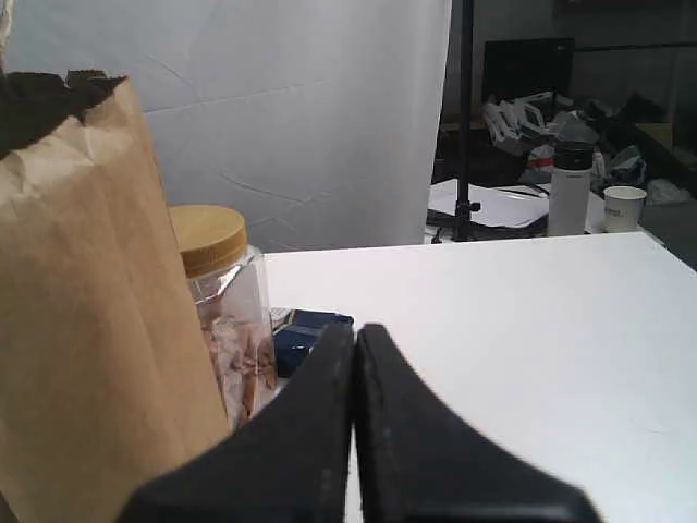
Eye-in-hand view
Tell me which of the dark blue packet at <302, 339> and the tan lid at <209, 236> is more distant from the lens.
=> the dark blue packet
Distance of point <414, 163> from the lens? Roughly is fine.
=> 0.80 m
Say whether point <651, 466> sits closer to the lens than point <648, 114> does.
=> yes
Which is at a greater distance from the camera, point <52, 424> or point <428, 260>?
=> point <428, 260>
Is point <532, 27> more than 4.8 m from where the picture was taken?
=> no
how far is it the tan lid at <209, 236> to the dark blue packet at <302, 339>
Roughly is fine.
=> 0.16 m
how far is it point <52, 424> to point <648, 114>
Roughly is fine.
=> 2.42 m
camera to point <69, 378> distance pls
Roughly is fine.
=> 0.15 m
